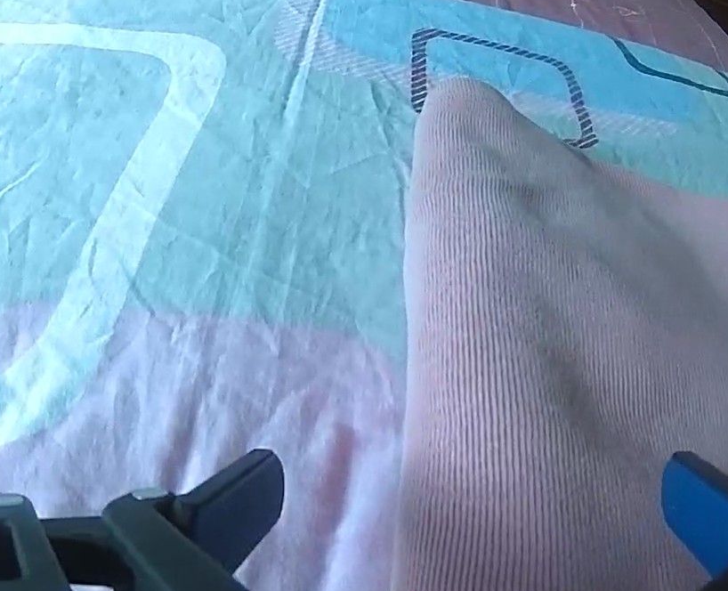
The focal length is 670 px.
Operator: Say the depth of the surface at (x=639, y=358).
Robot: About 19.5 cm
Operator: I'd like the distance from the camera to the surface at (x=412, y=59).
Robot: About 37.0 cm
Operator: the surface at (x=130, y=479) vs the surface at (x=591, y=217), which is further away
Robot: The surface at (x=591, y=217)
